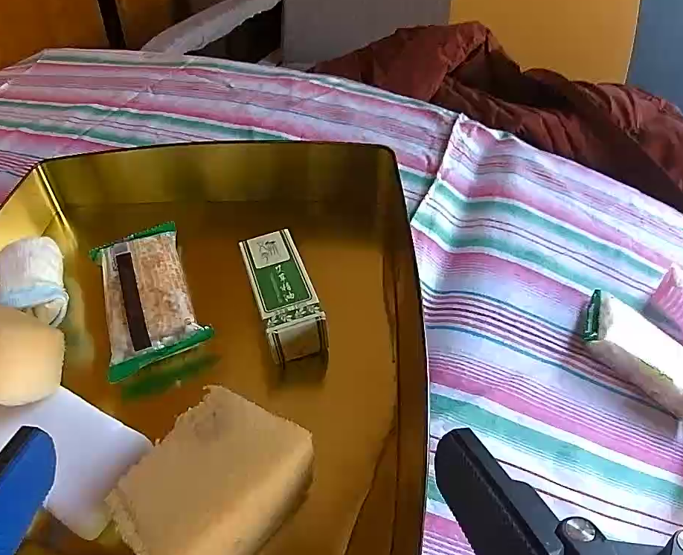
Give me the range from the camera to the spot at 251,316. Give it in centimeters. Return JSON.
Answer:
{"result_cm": 26.5}
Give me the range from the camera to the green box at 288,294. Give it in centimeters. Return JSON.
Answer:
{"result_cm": 23.4}
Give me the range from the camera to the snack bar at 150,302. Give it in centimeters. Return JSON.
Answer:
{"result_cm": 24.1}
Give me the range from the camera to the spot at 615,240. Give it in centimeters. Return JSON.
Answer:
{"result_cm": 33.4}
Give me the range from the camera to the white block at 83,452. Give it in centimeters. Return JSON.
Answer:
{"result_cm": 17.3}
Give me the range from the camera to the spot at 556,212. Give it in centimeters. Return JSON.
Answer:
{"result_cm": 34.9}
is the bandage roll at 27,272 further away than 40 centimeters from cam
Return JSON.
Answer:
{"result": false}
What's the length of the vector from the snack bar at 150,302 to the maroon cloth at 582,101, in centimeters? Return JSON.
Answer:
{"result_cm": 51.5}
